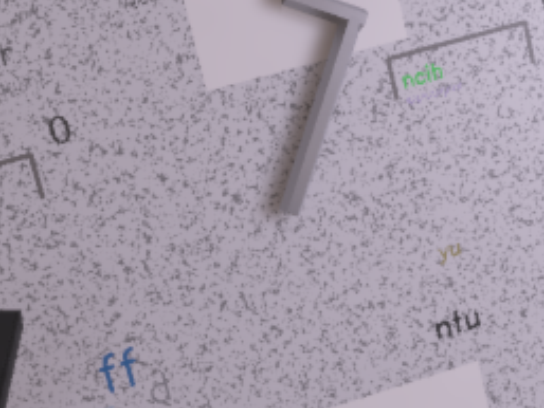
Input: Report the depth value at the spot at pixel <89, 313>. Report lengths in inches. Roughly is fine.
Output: 9 in
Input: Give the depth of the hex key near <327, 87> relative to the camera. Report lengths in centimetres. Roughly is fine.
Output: 22 cm
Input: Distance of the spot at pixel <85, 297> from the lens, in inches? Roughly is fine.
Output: 9 in
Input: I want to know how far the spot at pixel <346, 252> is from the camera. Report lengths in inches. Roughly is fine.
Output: 9 in
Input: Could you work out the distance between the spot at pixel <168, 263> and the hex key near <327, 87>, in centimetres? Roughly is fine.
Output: 7 cm
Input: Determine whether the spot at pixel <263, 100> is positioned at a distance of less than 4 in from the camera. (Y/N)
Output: N
